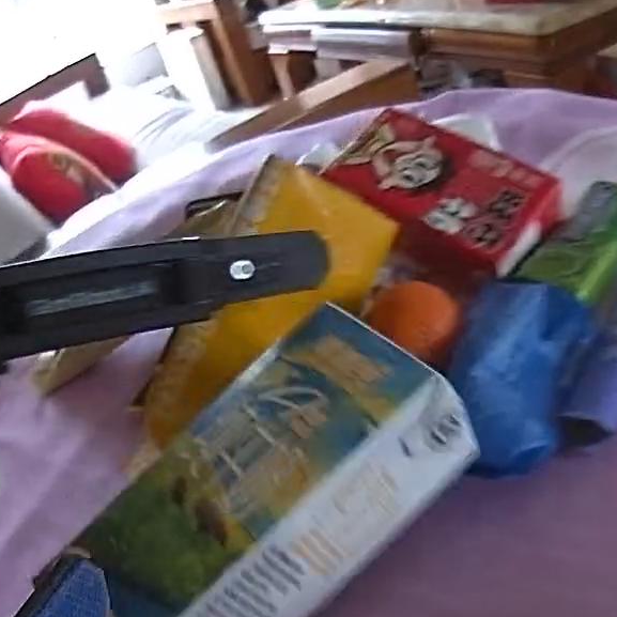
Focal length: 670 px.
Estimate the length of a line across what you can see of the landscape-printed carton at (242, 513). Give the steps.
True span ≈ 5.7 cm
Endpoints: (172, 439), (326, 602)
Span in pixels = √((326 - 172)² + (602 - 439)²) = 224 px
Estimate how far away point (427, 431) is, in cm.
15.4
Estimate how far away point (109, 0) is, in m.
2.795
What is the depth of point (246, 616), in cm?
15.0
